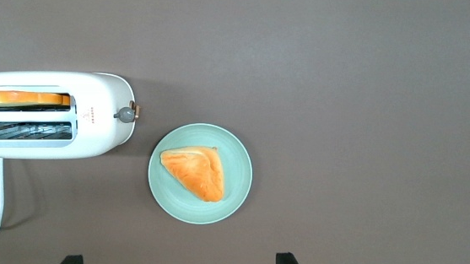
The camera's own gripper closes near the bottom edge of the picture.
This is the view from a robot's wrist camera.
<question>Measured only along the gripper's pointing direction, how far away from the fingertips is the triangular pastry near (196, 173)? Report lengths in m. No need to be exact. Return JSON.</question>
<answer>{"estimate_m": 0.44}</answer>
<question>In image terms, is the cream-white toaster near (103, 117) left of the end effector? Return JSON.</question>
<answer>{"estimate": true}</answer>
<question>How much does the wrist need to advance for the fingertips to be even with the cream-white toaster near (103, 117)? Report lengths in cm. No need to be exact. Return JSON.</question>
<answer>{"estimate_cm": 33}</answer>
